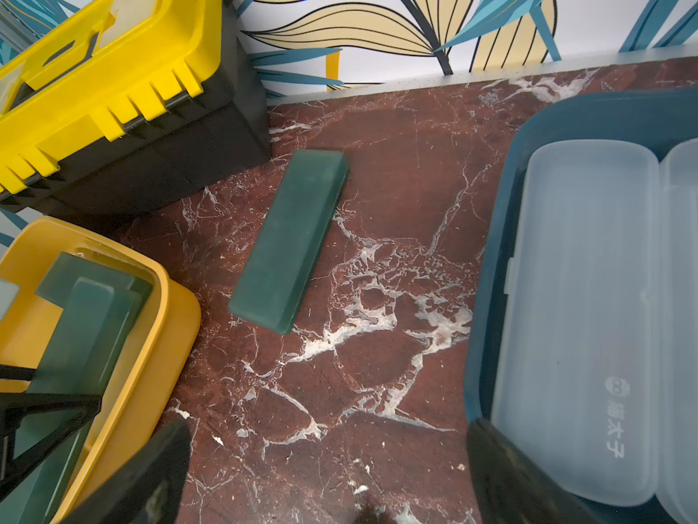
The lateral offset of the blue tray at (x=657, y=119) from the gripper fingertips is 22 cm right.
Along where the gripper points, the separation between its tips and the blue tray is 16 cm.
To aim directly at the blue tray, the end effector must shift, in its own camera frame, up.
